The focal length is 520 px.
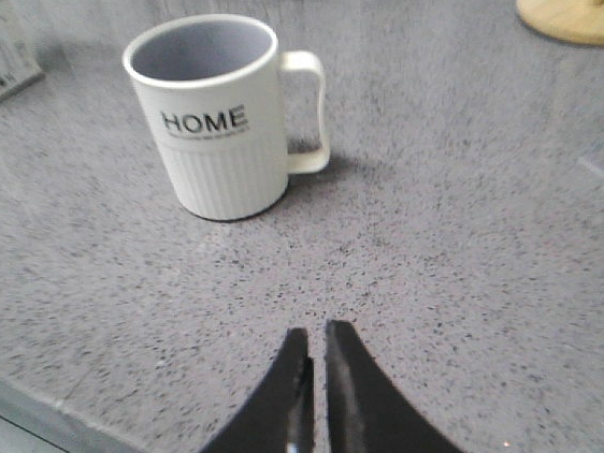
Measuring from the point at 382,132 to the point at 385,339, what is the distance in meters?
0.177

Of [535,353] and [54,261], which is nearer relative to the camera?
[535,353]

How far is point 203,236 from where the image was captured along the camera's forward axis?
12.52 inches

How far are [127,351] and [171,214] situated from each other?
0.101 metres

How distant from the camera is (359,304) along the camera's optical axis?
10.65 inches

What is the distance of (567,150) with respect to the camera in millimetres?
345

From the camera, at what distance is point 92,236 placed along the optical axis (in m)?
0.328

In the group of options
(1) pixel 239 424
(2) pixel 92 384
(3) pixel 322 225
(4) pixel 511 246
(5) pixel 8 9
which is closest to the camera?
(1) pixel 239 424

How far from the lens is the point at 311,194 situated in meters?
0.337

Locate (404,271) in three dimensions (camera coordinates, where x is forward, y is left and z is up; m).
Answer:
(0.283, -0.056, -0.024)

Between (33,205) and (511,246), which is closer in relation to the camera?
(511,246)

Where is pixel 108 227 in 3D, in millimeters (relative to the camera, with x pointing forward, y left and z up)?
(333, 120, 0)

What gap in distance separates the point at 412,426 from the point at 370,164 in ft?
0.953

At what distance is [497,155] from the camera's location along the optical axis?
1.146 feet

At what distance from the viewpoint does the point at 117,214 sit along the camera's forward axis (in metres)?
0.342

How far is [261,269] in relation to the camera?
294 millimetres

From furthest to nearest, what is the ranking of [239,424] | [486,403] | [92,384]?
[92,384] > [486,403] > [239,424]

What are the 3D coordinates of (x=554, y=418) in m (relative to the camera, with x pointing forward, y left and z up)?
(0.218, -0.105, -0.080)

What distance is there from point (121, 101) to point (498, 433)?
1.244 ft

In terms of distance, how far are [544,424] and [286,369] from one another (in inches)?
6.77

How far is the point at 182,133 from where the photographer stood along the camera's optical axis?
0.275 meters

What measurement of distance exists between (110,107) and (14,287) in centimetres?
19.3

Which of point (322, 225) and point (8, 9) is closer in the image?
point (322, 225)
